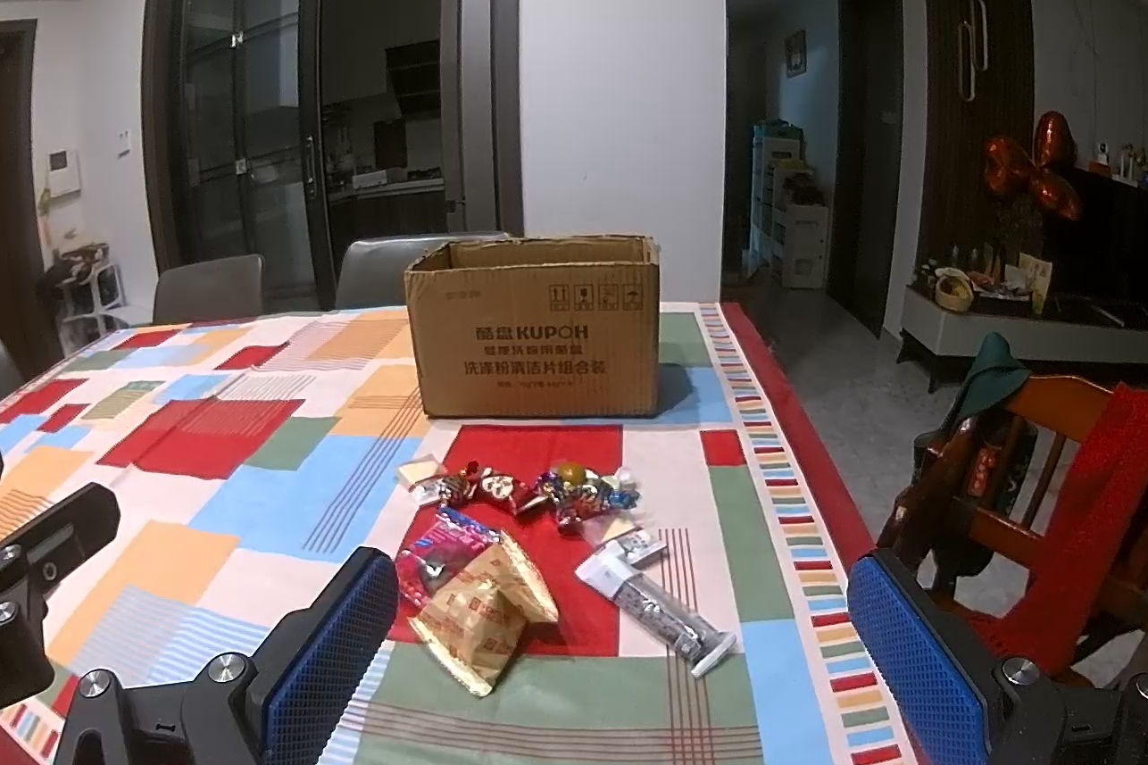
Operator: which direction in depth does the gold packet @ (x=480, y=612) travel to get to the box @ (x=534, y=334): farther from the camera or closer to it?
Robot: Farther.
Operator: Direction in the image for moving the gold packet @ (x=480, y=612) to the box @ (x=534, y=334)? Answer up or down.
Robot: Up.
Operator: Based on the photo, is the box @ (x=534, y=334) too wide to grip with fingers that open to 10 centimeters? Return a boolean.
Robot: True
